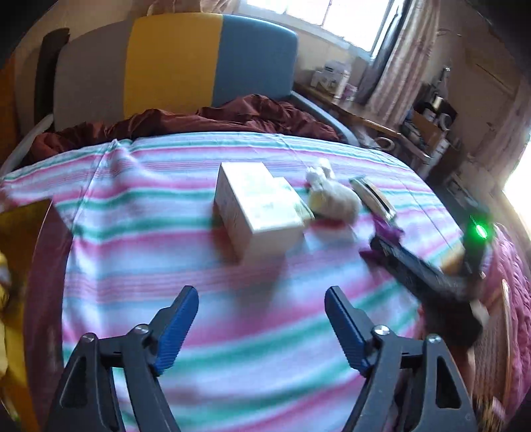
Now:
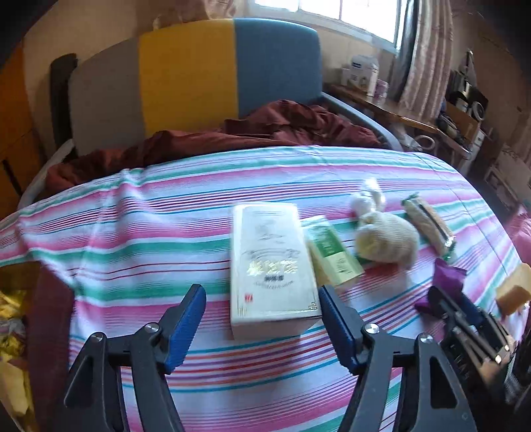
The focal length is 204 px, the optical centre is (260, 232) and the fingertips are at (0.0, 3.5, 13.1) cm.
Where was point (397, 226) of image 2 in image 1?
[342, 190]
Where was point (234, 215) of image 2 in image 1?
[220, 170]
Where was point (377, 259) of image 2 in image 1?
[326, 213]
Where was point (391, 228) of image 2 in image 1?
[337, 190]
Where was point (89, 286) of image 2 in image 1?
[87, 228]
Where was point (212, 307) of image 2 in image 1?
[202, 236]
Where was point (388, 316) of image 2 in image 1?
[337, 255]
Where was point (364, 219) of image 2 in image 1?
[315, 184]
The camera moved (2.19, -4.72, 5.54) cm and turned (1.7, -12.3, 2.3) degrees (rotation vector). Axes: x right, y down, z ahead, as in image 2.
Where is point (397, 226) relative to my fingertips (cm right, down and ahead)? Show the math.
In image 1: (342, 190)
Lens distortion: too large to triangulate
Estimated depth ≈ 16.9 cm
Right of the camera ≈ 13.4 cm
Down from the camera ≈ -0.5 cm
From the fingertips = (right, down, depth) − fingertips = (13.4, -0.5, 16.9) − (0.0, 3.5, 13.1) = (13.4, -4.0, 3.8) cm
Between the fingers? no
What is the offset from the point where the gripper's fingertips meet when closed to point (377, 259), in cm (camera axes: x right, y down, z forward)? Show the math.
In image 1: (326, 213)
Lens distortion: too large to triangulate
Estimated depth ≈ 17.0 cm
Right of the camera ≈ 11.1 cm
Down from the camera ≈ 2.6 cm
From the fingertips = (right, down, depth) − fingertips = (11.1, 2.6, 17.0) − (0.0, 3.5, 13.1) = (11.1, -0.9, 3.9) cm
Between the fingers? no
